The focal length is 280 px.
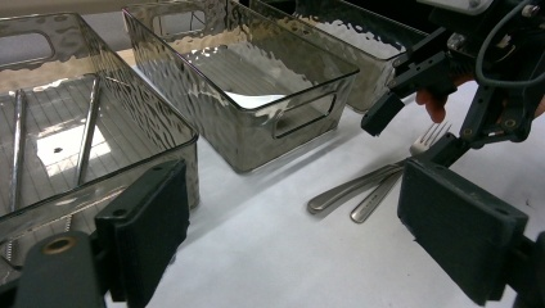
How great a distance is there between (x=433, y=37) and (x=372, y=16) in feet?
0.908

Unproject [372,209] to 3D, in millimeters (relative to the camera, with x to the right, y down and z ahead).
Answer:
(92, 52, 254)

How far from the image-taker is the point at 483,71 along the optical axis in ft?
0.626

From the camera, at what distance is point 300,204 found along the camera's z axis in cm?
25.0

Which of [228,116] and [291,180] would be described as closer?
[228,116]

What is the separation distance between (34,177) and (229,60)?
292 mm

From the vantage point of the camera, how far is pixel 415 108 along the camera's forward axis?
1.316 feet

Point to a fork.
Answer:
[427,144]

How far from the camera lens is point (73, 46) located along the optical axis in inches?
12.78

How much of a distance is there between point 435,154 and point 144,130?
26.2 cm

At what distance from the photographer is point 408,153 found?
0.323 metres

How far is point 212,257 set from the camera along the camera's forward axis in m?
0.205

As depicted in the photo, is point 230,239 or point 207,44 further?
point 207,44

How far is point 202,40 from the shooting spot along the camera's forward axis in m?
0.441

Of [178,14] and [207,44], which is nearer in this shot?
[178,14]

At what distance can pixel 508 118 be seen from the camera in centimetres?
17.4

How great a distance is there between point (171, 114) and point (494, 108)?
8.88 inches

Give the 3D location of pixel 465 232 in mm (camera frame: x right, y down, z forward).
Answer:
(47, 19, 66)
